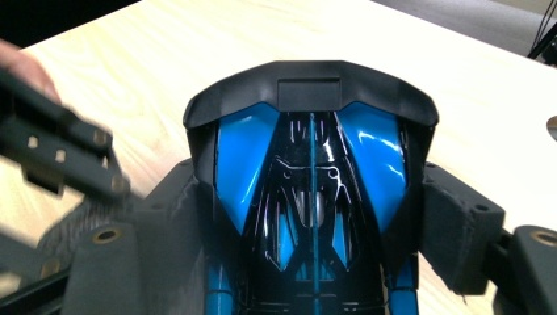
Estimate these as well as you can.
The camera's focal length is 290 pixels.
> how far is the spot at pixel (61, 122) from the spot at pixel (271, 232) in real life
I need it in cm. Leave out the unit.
9.9
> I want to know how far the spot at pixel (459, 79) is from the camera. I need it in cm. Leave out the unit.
29.9
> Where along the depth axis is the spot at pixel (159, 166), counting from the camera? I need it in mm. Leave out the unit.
254
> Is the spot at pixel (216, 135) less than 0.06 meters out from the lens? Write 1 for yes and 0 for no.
0
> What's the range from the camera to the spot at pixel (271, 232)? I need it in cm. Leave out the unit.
7.5
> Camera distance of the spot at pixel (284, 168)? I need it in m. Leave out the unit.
0.076
